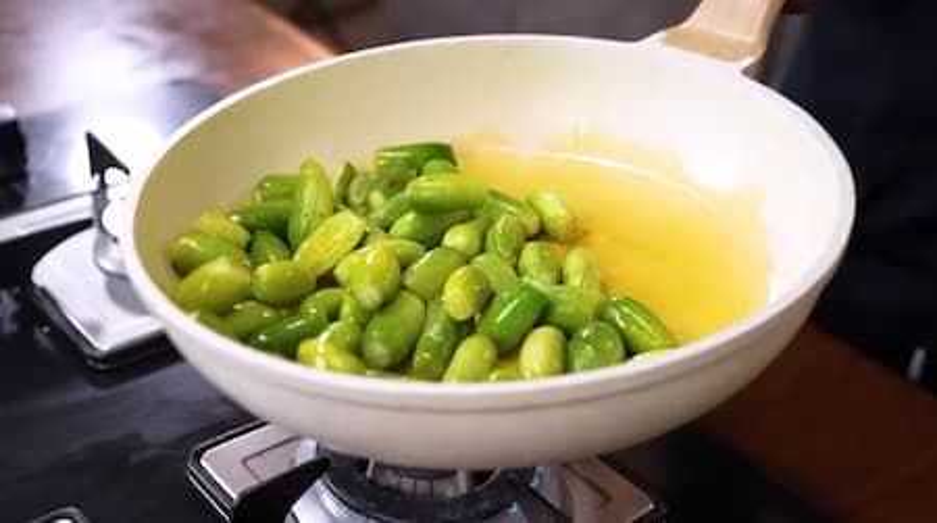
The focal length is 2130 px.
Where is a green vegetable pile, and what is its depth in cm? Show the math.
Location: (407, 276)
Opposite edges: (173, 246), (673, 338)
Size in the image = sqrt((673 - 173)**2 + (338 - 246)**2) = 508 px
Real size ~ 18.9 cm
Distance = focal length * real size / size in the image = 2130 * 18.9 / 508 = 79.2 cm
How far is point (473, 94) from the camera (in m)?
0.890
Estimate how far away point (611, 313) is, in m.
0.784
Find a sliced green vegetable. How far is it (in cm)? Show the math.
Location: (309, 203)
Opposite edges: (296, 246), (319, 165)
Size in the image = sqrt((319 - 296)**2 + (246 - 165)**2) = 84 px
Real size ~ 3.3 cm
Distance = focal length * real size / size in the image = 2130 * 3.3 / 84 = 83.7 cm
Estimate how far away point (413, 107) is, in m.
0.884
